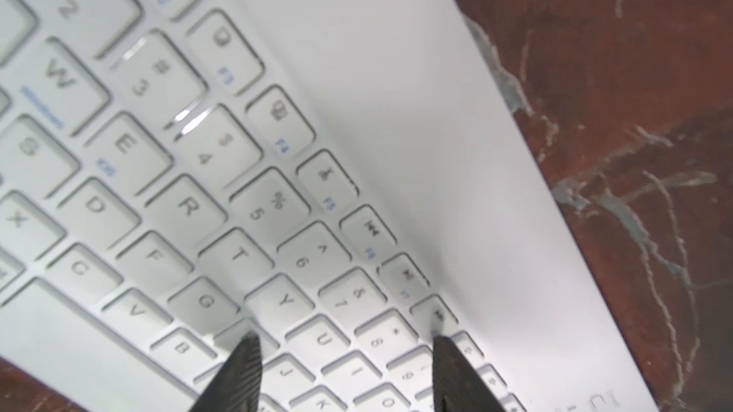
the white keyboard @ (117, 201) sideways correction:
left by 5.3 centimeters
